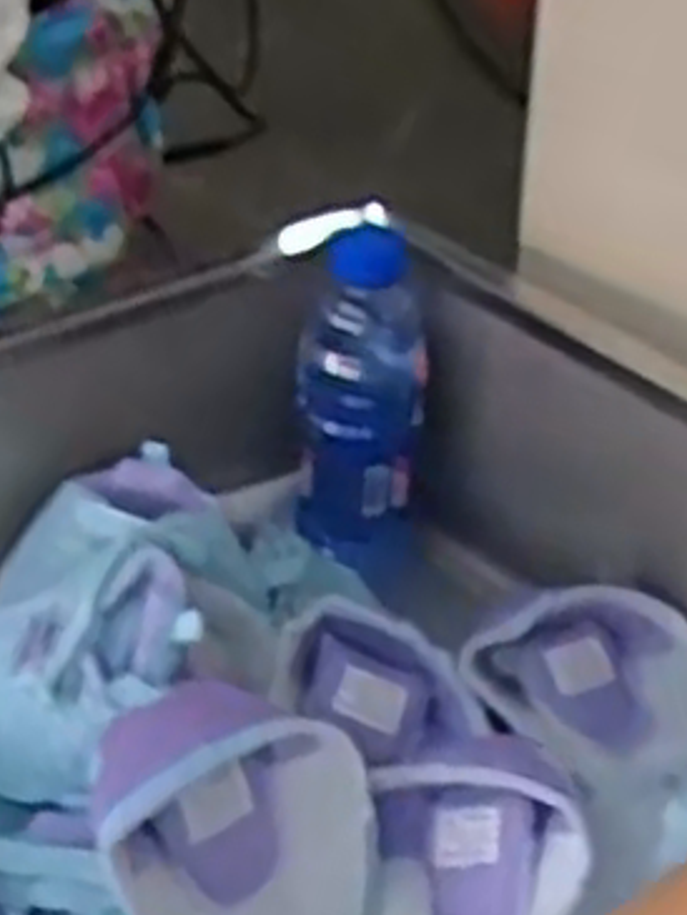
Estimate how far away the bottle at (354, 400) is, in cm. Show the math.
Edge pixels: (363, 223), (361, 575)
Physical span ≈ 19.5 cm
Span in pixels = √((363 − 361)² + (575 − 223)²) = 352 px
Focal length ≈ 1650 px
Depth = focal length × physical span / span in pixels = 1650 × 19.5 / 352 = 91.4 cm
